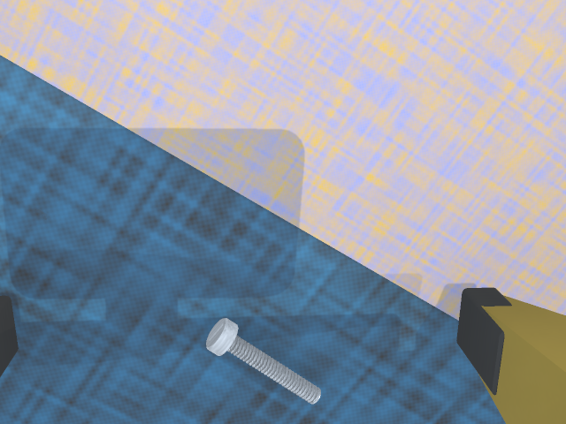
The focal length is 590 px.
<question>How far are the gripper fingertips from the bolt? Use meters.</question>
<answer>0.012 m</answer>
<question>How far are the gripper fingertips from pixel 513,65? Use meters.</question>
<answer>0.072 m</answer>
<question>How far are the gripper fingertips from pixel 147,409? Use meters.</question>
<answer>0.034 m</answer>
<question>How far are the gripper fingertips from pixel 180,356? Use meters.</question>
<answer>0.019 m</answer>
